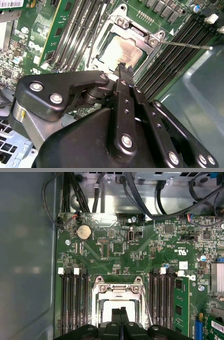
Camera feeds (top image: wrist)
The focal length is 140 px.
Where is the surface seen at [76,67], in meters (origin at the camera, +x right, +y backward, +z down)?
(-0.050, -0.196, -0.021)

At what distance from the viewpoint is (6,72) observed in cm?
20.5

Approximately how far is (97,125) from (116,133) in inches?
0.49

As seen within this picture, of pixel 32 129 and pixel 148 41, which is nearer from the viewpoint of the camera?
pixel 32 129

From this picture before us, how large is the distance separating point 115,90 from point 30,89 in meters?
0.058

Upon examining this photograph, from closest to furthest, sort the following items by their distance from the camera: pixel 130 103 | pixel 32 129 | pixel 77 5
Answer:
1. pixel 32 129
2. pixel 130 103
3. pixel 77 5

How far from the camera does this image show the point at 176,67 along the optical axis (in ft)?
0.625

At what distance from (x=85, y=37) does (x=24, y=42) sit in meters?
0.082

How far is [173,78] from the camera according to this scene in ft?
0.656

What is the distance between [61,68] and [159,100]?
0.153 m

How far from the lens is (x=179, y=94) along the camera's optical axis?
0.619ft

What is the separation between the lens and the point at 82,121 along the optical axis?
70 mm

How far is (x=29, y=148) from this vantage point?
0.227 m

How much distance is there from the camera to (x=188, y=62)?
0.602 feet

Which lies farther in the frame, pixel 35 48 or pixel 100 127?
pixel 35 48

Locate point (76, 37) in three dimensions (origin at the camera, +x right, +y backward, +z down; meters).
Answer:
(-0.044, -0.172, -0.058)

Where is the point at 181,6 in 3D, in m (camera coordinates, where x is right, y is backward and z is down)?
(0.078, -0.153, -0.086)

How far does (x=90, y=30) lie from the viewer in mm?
168

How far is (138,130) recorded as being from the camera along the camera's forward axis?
0.083 meters

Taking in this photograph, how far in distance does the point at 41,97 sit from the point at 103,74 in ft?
0.196

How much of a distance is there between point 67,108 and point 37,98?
3.1cm

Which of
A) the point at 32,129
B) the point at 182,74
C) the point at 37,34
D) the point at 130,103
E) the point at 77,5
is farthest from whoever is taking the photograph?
the point at 182,74

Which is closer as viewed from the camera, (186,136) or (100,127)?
(100,127)
